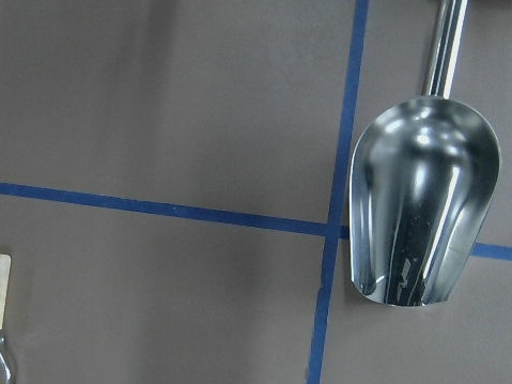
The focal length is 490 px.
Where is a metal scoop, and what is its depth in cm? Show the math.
Position in the image: (424, 166)
Opposite edges: (372, 123), (499, 165)
Size in pixels = √((499 - 372)² + (165 - 123)²) = 134 px
Actual size ≈ 8.8 cm
Depth = focal length × actual size / size in pixels = 490 × 8.8 / 134 = 32.2 cm
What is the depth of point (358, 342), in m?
0.375
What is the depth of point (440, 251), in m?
0.345
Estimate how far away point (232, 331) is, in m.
0.388
